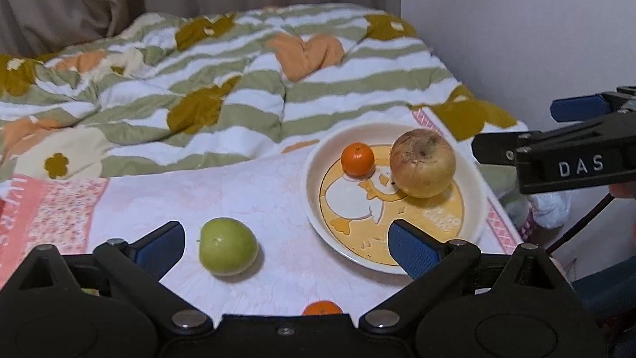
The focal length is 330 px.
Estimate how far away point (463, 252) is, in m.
0.09
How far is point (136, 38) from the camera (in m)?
1.08
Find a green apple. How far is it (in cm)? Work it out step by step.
Pixel: (228, 246)
Edges: (198, 247), (259, 247)
Span in the image = 259 - 198 = 61 px
Real span ≈ 5.5 cm
Depth = focal length × real span / span in the image = 330 × 5.5 / 61 = 29.8 cm
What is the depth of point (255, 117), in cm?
69.7
